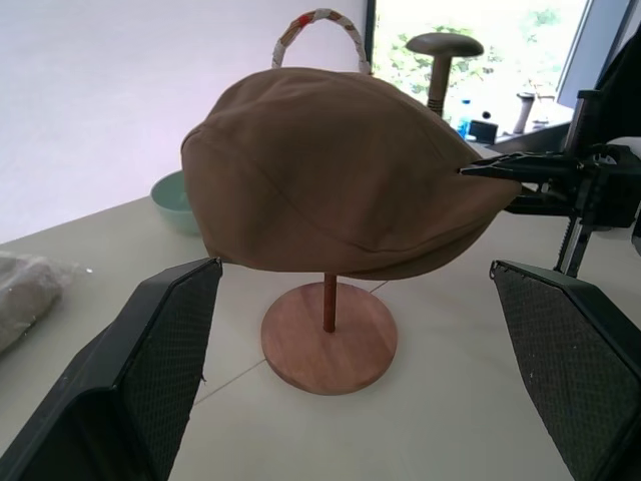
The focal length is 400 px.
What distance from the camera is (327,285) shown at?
1.198ft

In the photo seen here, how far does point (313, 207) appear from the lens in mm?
226

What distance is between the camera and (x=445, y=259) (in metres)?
0.223

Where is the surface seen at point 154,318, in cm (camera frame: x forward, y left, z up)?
(6.8, 2.8, -1.3)

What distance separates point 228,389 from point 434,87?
576 millimetres

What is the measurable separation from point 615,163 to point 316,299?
295 millimetres

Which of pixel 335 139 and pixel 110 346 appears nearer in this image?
pixel 110 346

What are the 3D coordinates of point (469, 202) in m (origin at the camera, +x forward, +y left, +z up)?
(0.225, -0.085, 0.022)

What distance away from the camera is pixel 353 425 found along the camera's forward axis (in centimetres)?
33.0

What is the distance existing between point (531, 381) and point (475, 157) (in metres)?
0.187

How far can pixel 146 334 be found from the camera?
6.5 cm

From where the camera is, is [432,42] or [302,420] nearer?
[302,420]

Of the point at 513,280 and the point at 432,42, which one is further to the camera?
the point at 432,42

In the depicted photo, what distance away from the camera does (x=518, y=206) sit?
0.801ft

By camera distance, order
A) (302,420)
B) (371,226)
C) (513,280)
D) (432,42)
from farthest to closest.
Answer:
(432,42) > (302,420) > (371,226) > (513,280)

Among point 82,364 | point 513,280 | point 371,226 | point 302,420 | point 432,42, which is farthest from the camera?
point 432,42

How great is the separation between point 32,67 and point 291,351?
1.897 feet

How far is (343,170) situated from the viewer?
8.93 inches

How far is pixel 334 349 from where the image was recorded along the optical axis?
0.384m

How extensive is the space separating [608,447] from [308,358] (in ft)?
1.070

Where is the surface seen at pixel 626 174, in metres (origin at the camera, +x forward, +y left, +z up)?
(0.213, -0.167, 0.037)

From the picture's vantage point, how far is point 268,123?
0.227 m

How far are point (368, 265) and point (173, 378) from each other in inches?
6.12
